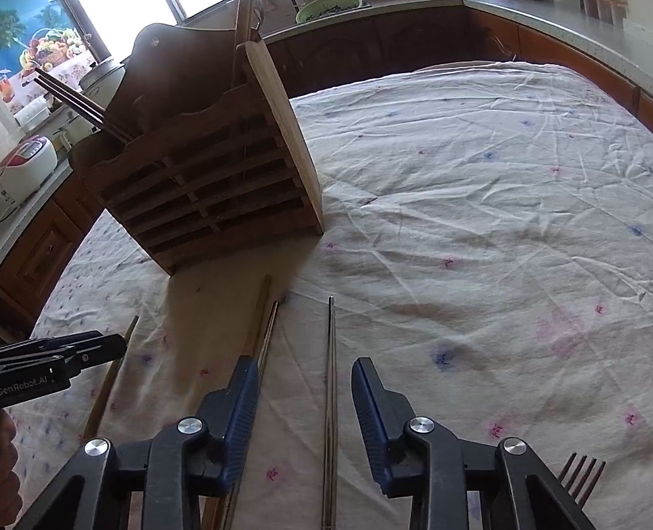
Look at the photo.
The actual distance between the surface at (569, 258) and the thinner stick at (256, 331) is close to 195 mm.
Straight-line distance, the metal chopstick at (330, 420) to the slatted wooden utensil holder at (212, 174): 156 mm.
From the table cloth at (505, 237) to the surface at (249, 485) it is 198 mm.
